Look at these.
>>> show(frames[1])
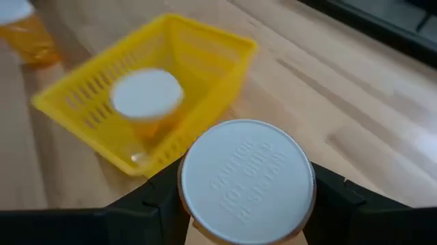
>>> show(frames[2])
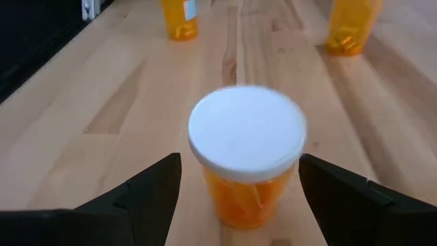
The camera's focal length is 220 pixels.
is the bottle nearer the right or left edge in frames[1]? Left.
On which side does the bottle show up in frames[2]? Right.
